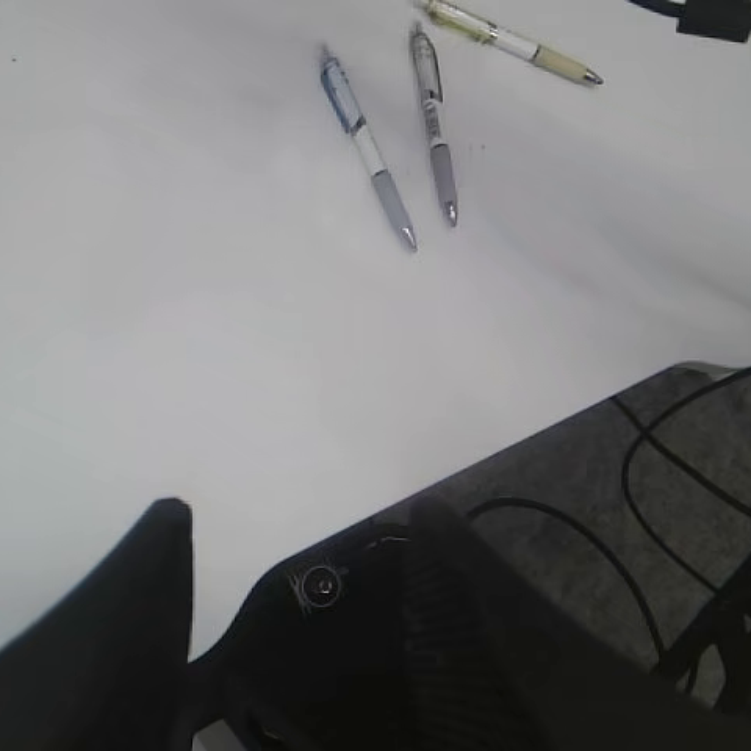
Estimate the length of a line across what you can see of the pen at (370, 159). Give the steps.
Physical size ≈ 14.3 cm
Edge pixels: (322, 55), (412, 250)
Size in the image = √((412 − 322)² + (250 − 55)²) = 215 px
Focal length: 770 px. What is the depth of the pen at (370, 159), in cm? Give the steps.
Distance = focal length × physical size ÷ size in the image = 770 × 14.3 ÷ 215 = 51.2 cm
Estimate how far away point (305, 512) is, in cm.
43.1
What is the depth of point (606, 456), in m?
1.301
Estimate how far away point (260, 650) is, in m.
0.858
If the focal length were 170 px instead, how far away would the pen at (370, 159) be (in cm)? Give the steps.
Distance = focal length × physical size ÷ size in the image = 170 × 14.3 ÷ 215 = 11.3 cm
